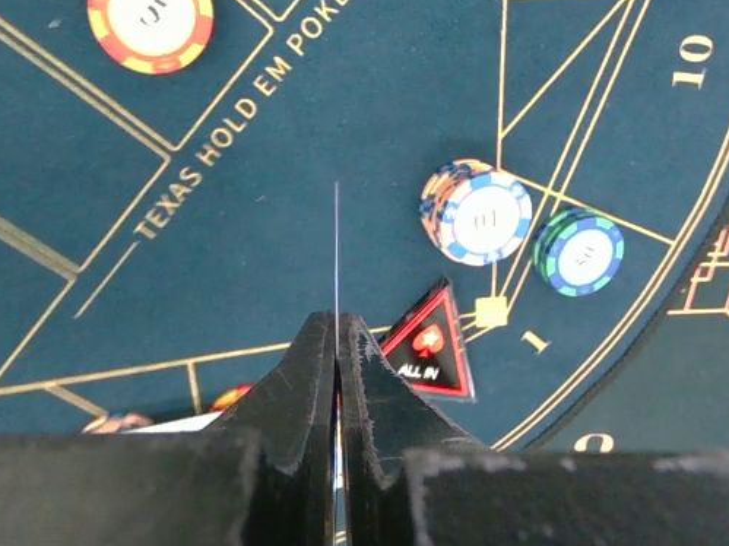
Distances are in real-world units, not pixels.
* **the point at (504, 95)–the point at (526, 405) distance:** 6.5 inches.
* **the point at (570, 234) camera depth:** 11.5 inches.
* **distant one of the point at (571, 248), the point at (577, 432):** The point at (577, 432).
* **the point at (504, 95) z-depth:** 10.5 inches.
* **the point at (54, 256) camera range:** 9.6 inches.
* **lens-to-point at (136, 135) distance:** 9.2 inches.
* **the point at (526, 405) depth value:** 13.4 inches.
